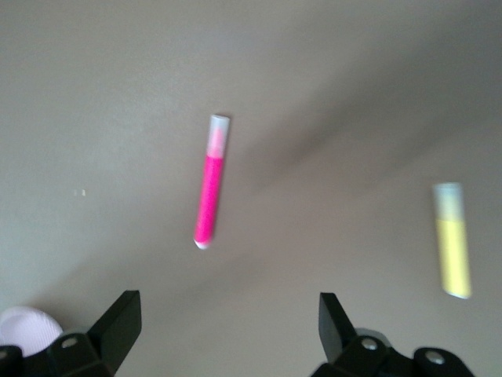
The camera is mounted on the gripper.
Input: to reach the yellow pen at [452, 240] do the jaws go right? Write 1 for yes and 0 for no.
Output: 1
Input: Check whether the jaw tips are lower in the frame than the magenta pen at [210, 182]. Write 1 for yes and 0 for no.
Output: 1
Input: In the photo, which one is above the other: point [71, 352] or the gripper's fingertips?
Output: The gripper's fingertips
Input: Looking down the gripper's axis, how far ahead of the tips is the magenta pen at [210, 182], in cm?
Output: 14.0 centimeters
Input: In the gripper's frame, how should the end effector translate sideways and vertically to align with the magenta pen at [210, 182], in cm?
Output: Left 2.9 centimeters, up 5.1 centimeters
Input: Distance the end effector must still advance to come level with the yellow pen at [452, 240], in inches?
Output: 5.4 inches
